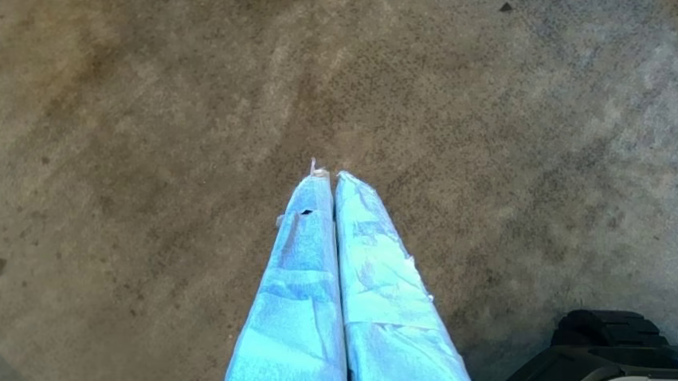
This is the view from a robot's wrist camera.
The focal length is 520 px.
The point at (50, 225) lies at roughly 56.6 centimeters from the camera.
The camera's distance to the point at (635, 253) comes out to 63.5 centimeters.
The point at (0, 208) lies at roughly 56.0 centimeters from the camera.
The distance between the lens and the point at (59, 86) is 57.0 centimeters.
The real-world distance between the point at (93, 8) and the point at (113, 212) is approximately 23.8 centimeters.
